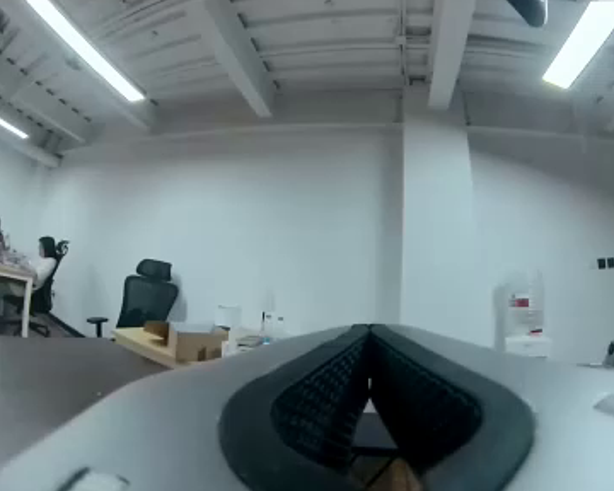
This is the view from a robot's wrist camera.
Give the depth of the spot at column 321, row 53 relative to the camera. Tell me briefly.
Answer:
Somewhere near 1.71 m.
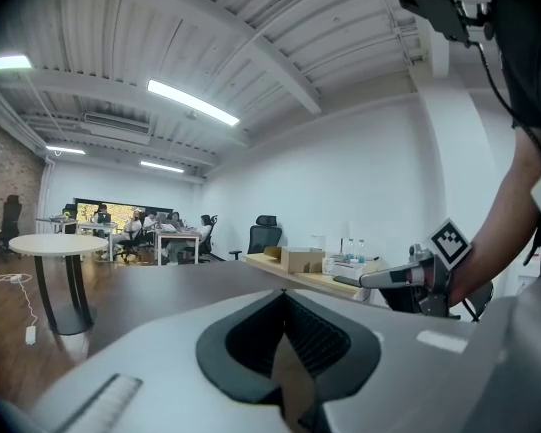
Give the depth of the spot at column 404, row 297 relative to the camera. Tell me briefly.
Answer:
Somewhere near 0.16 m.
